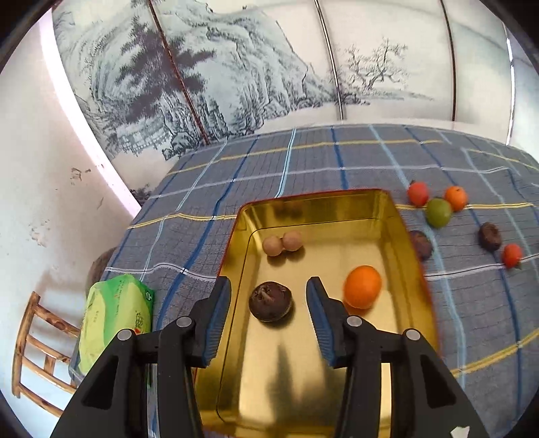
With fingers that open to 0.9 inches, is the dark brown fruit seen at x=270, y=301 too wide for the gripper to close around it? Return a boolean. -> True
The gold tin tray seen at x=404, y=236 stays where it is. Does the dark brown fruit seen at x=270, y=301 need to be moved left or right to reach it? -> right
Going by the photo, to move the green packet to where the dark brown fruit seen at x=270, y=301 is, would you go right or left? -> right
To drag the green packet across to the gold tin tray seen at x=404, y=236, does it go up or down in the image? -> up
